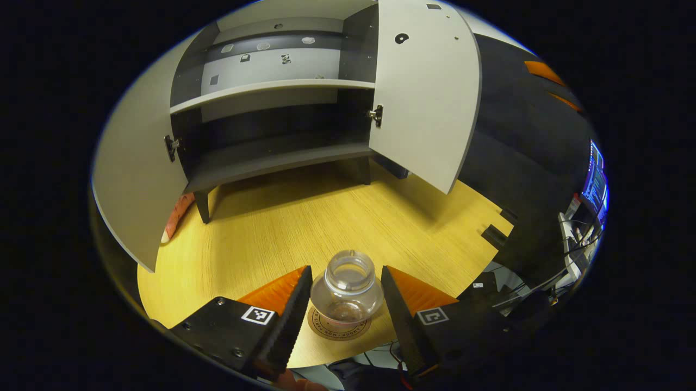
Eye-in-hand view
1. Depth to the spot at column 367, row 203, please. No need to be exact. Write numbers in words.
Thirty-nine centimetres.
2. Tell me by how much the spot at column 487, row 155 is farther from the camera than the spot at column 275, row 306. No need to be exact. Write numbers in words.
Sixty-nine centimetres.
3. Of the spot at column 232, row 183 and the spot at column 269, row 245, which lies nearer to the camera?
The spot at column 269, row 245.
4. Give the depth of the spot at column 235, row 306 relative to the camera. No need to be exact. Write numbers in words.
Six centimetres.
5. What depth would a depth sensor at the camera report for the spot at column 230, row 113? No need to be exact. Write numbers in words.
Thirty-eight centimetres.
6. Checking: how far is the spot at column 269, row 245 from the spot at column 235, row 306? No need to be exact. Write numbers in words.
Twenty-four centimetres.
